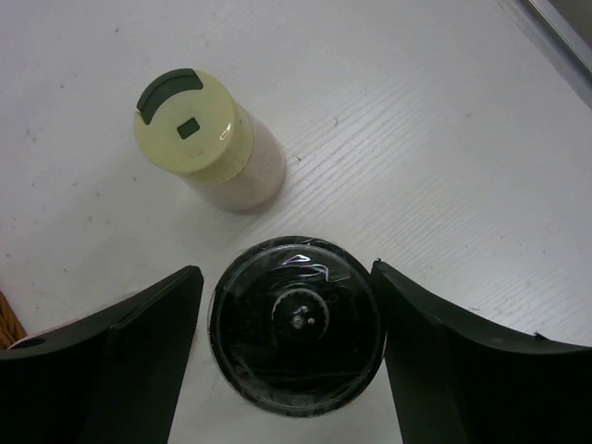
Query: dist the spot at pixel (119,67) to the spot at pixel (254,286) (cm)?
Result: 23.9 centimeters
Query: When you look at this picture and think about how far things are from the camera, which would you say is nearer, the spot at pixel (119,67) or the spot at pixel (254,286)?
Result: The spot at pixel (254,286)
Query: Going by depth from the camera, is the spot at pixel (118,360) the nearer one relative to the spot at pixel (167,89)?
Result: Yes
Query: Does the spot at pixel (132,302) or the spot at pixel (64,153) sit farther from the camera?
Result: The spot at pixel (64,153)
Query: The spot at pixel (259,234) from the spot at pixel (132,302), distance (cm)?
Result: 15.9 centimeters
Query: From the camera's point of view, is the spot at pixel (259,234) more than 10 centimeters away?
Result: Yes
